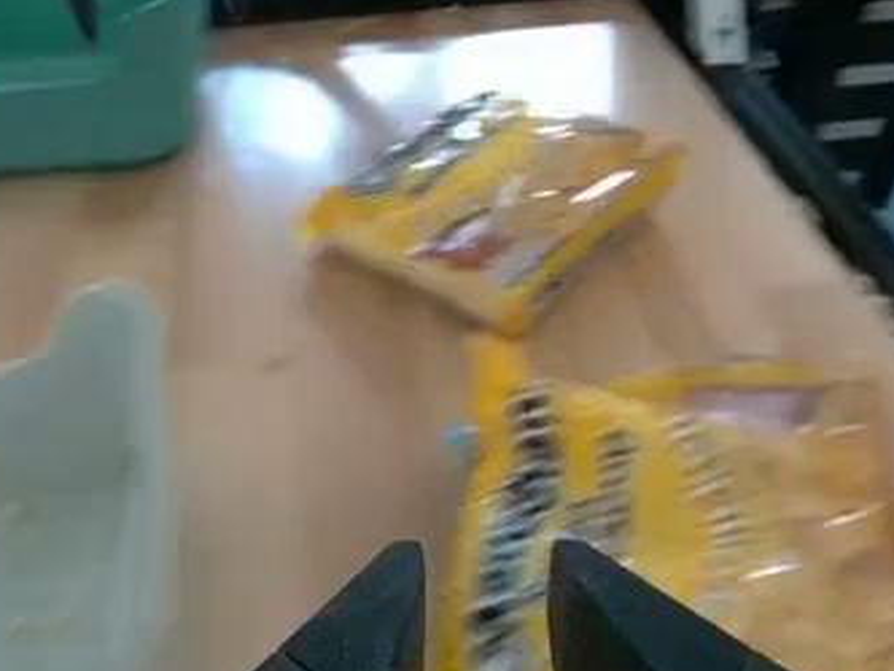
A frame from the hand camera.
Query: how far away is the yellow packet at pixel <486, 206> from the camera in this shot
No need to be exact.
Result: ~35 cm
Query: Relative to the gripper, how far over to the left or right is the yellow packet at pixel <486, 206>? No need to be exact.
Result: Right: 2 cm
